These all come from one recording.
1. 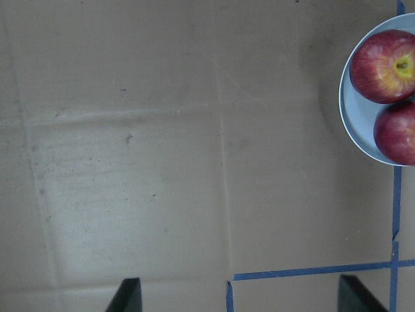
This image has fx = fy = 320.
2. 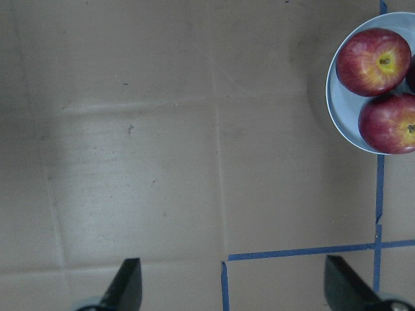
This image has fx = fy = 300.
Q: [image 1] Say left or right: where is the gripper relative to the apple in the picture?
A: left
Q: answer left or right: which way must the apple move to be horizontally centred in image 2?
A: left
